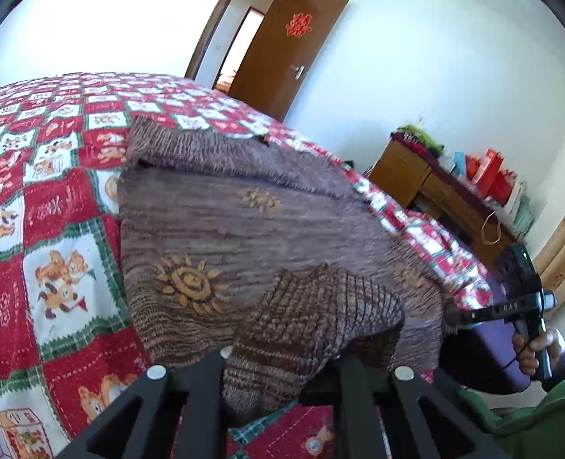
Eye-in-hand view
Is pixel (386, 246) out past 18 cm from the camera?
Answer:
Yep
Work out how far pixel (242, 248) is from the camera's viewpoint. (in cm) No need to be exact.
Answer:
21
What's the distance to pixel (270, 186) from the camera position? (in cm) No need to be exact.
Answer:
33
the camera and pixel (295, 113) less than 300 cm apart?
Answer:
Yep
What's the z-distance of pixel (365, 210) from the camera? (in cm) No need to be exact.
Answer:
42
